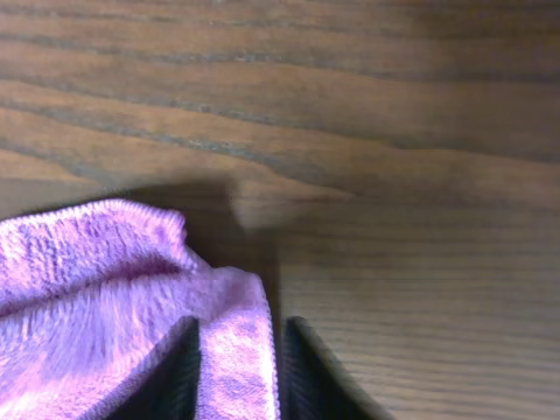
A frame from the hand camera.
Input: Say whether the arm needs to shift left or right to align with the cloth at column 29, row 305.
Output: left
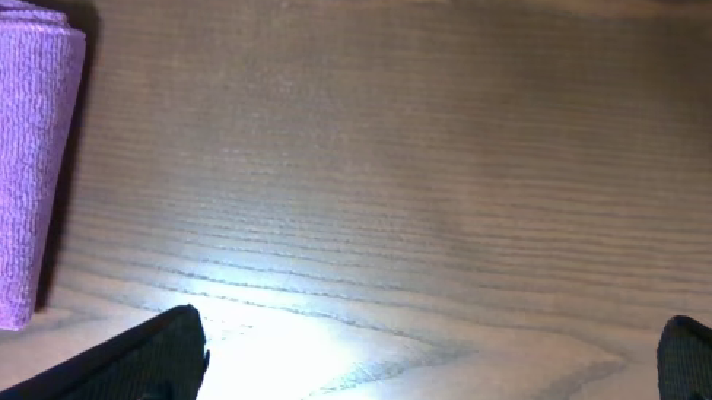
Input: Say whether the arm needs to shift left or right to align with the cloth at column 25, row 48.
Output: left
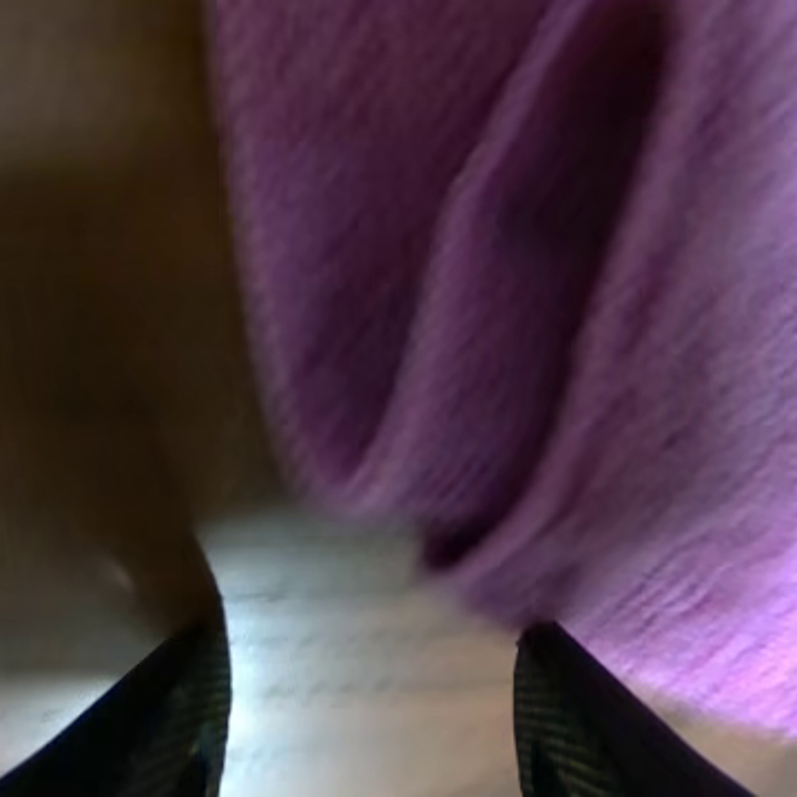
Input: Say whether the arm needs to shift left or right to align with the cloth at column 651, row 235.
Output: right
